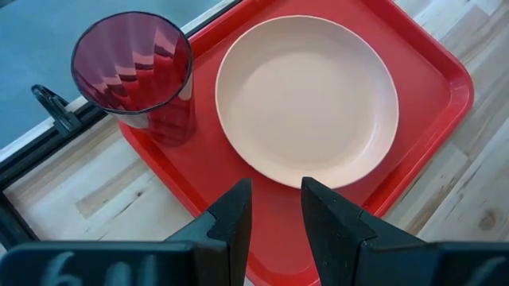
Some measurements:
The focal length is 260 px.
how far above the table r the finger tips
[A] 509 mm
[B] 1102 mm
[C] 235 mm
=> C
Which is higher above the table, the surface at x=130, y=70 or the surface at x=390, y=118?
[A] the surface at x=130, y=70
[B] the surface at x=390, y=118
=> A
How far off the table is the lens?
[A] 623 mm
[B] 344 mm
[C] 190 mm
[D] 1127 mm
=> B
